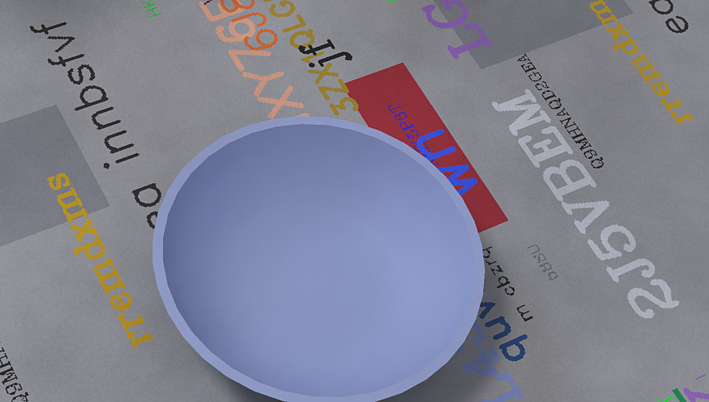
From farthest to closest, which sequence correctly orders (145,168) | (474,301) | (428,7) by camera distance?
(428,7) > (145,168) > (474,301)

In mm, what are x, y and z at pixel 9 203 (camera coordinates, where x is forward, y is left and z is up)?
(466, 106, -1)

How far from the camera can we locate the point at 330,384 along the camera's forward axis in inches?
17.30

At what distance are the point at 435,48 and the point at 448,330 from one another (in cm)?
12.2

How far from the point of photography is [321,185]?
476 millimetres

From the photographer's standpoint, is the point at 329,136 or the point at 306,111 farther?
the point at 306,111

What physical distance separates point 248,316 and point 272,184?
44 mm

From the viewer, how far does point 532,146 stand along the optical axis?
509 millimetres

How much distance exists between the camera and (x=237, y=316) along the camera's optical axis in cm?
45.3

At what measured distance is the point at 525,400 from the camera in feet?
1.50

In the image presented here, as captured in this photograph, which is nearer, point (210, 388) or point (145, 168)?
point (210, 388)

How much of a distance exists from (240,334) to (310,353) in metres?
0.02

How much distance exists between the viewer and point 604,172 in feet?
1.67

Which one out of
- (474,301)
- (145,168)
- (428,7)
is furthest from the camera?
(428,7)

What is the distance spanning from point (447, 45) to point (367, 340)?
12.3 centimetres

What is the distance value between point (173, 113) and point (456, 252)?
0.11 m

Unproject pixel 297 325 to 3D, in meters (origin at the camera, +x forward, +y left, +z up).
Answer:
(0.455, 0.017, -0.037)

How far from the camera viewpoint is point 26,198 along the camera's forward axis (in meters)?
0.47

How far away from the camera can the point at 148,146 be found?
48.5cm

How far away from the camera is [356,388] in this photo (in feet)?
1.43

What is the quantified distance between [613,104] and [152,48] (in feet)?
0.52

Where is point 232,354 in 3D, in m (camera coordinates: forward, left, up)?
(0.438, 0.036, -0.044)
